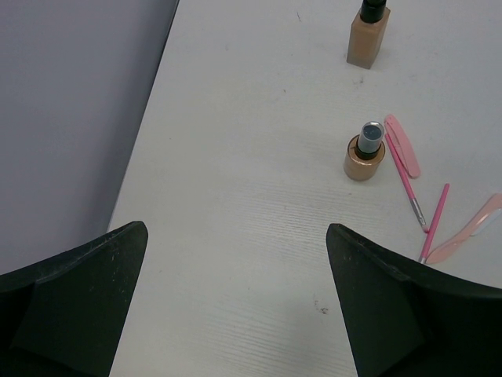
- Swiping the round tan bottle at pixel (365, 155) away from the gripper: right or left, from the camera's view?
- right
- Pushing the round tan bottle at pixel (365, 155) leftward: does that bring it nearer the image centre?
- yes
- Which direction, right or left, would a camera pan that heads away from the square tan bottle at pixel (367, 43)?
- left
